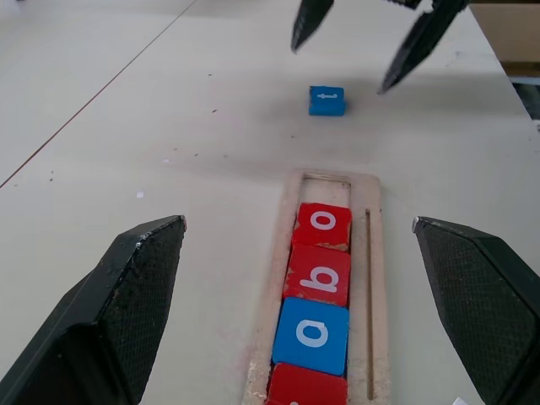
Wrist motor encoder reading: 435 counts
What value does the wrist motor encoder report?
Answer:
435 counts
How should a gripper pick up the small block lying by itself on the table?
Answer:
Close the fingers gently on two opposite sides of the block and lift it straight up.
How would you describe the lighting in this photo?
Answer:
Bright and diffuse, with soft shadows
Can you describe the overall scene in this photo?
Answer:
A robot's gripper looks down at a pale tabletop with a long, narrow wooden tray on it. The tray holds a column of red and blue blocks with white letters, and another small blue block lies apart on the table. Dark gripper parts show at the edges of the view.
Guess how far the blue block at (311,335) is from the lens. [cm] No need to be exact. Don't use digits.
Answer:
Fifteen centimetres.
